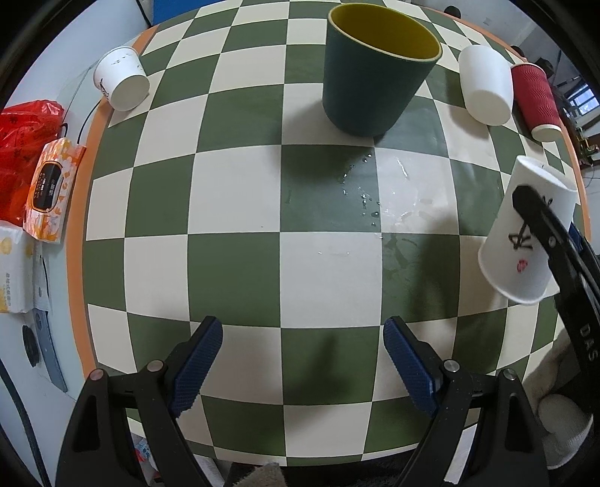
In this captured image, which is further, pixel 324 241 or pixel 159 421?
pixel 324 241

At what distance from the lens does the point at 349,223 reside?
17.8 cm

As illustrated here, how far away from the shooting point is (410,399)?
0.172 metres

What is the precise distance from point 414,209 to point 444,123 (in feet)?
0.375

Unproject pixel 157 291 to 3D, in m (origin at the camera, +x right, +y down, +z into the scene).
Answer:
(-0.132, 0.034, 0.179)

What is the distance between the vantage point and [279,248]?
0.585 ft

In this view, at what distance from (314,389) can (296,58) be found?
1.090 ft

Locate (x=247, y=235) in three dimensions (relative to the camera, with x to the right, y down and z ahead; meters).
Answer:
(-0.043, -0.015, 0.179)

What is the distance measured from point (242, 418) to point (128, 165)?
28.7cm

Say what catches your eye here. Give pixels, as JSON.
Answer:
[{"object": "red ribbed cup", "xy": [536, 99]}, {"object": "small white cup", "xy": [122, 84]}]

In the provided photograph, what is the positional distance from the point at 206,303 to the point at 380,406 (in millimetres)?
183

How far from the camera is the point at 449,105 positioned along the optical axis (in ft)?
0.589

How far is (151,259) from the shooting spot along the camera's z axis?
0.590 feet

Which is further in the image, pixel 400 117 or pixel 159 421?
pixel 400 117

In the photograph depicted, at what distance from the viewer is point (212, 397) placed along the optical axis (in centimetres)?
17.5

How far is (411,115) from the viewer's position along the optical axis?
0.180 m

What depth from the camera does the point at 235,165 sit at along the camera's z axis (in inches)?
7.12
